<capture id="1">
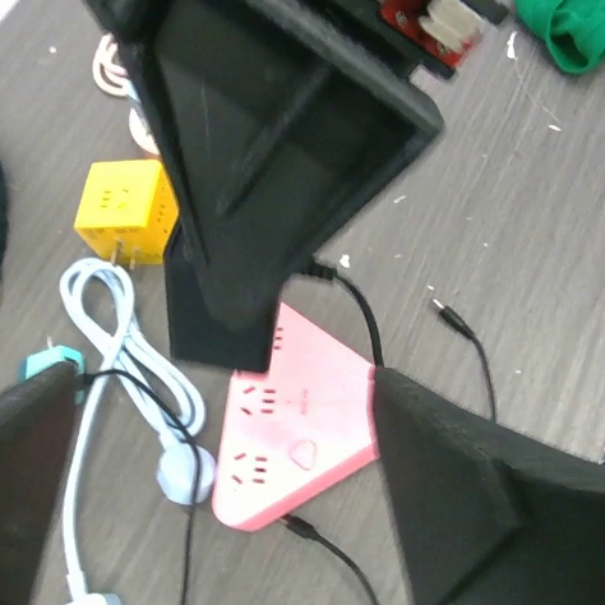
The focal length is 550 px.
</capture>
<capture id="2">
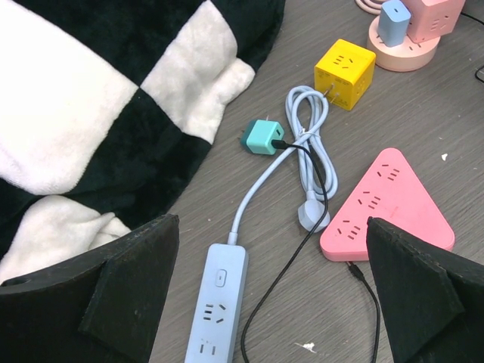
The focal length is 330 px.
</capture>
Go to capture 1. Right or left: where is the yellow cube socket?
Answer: Left
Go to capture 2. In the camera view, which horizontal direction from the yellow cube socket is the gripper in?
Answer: Left
